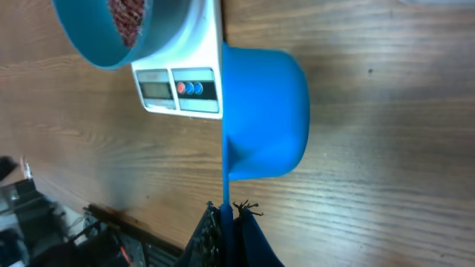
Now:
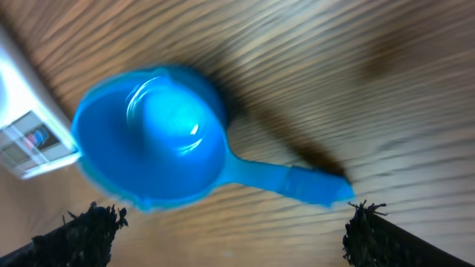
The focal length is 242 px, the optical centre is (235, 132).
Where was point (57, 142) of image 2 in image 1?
[212, 99]
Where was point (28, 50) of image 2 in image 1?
[229, 22]
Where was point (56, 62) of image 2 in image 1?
[249, 41]
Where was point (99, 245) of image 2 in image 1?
on the gripper
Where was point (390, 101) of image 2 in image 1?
out of view
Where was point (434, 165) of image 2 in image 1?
out of view
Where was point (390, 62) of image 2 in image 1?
out of view
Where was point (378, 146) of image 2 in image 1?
out of view
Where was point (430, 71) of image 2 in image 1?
out of view
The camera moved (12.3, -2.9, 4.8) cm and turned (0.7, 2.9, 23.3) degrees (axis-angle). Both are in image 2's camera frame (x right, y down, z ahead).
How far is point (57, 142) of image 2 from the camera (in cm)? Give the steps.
Same point in image 1: (212, 99)
Lens distortion: small
With the camera's turn undone = (212, 99) rotated by (-0.7, -2.9, -23.3) degrees = (189, 116)
Parallax in x = 189 - 57 = 132 px
Pixels from centre = 189 - 235 = -46 px
Depth = (focal length * move right - pixels from centre * move ahead) / parallax = (242 * 12.3 - (-46) * 4.8) / 132 = (2976.6 - (-220.8)) / 132 = 3197.4 / 132 = 24.2 cm
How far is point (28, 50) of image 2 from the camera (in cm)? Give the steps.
Same point in image 1: (229, 22)
Lens distortion: small
With the camera's turn undone = (229, 22) rotated by (-0.7, -2.9, -23.3) degrees = (175, 39)
Parallax in x = 175 - 28 = 147 px
Pixels from centre = 175 - 235 = -60 px
Depth = (focal length * move right - pixels from centre * move ahead) / parallax = (242 * 12.3 - (-60) * 4.8) / 147 = (2976.6 - (-288)) / 147 = 3264.6 / 147 = 22.2 cm
